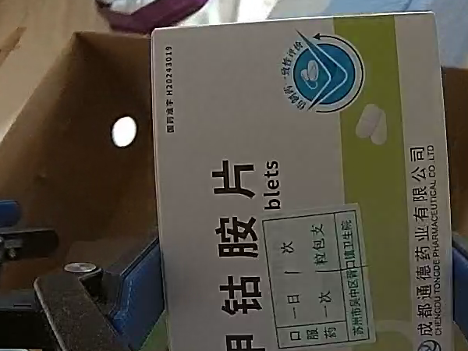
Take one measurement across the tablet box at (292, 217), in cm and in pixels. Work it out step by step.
Physical size ≈ 6.2 cm
Edge pixels: (157, 225), (450, 209)
Apparent size = √((450 - 157)² + (225 - 209)²) = 293 px
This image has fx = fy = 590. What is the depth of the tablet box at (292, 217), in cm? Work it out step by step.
Distance = focal length · physical size / apparent size = 590 · 6.2 / 293 = 12.5 cm
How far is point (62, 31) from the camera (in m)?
1.246
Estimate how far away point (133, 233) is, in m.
0.451
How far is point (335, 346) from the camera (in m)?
0.116
